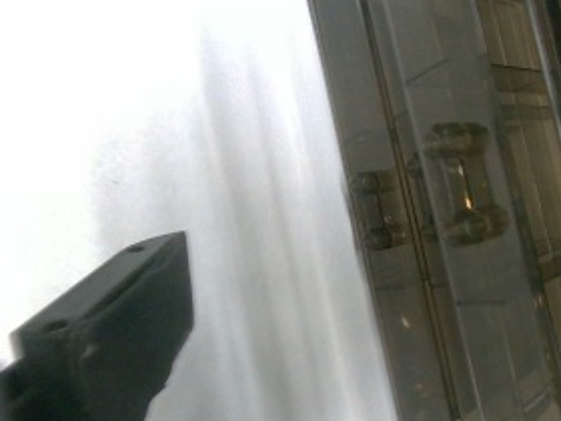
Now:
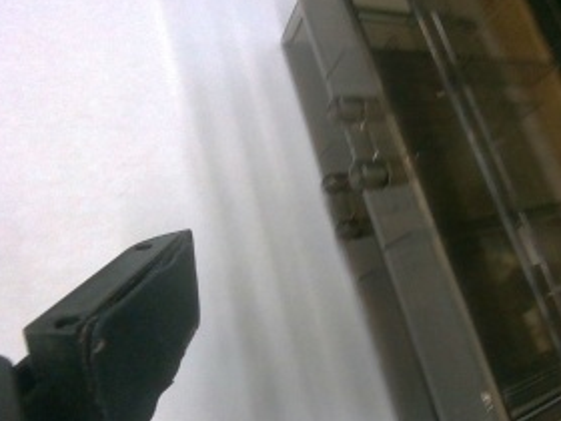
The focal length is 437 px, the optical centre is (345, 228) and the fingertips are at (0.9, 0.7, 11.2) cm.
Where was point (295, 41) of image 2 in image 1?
out of view
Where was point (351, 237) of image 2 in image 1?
[380, 248]
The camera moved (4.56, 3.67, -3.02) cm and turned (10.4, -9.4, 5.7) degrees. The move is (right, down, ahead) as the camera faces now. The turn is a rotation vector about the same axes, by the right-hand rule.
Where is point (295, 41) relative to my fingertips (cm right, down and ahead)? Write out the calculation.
Match in image 1: out of view, so can't triangulate
Depth by eye ≈ 24.8 cm
Right of the camera = (x − centre x) × depth / focal length = (295 − 345) × 24.8 / 437 = -2.8 cm
Down from the camera = (y − centre y) × depth / focal length = (41 − 228) × 24.8 / 437 = -10.6 cm
Offset = (right, down, depth) − fingertips = (-2.8, -10.6, 24.8) − (0.9, 0.7, 11.2) = (-3.7, -11.3, 13.6) cm
Is that point where the fingertips would close? no
